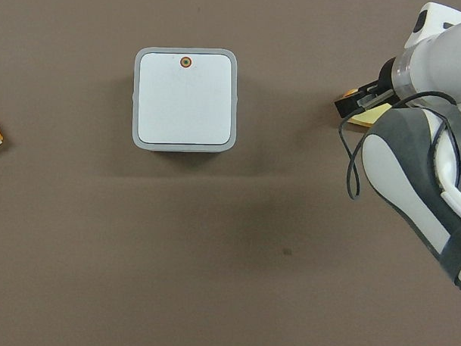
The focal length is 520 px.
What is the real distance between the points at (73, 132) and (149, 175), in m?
0.147
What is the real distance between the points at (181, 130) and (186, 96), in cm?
5.0
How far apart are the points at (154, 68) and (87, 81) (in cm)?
17.7
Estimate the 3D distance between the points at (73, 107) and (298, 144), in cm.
38.8
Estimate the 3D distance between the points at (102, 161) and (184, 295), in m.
0.256
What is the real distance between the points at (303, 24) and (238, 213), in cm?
34.1
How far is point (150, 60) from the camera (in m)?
0.764
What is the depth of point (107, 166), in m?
0.862
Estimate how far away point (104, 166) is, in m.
0.862
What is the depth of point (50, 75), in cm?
88.8
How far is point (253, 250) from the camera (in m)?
0.850
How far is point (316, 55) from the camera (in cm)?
89.2
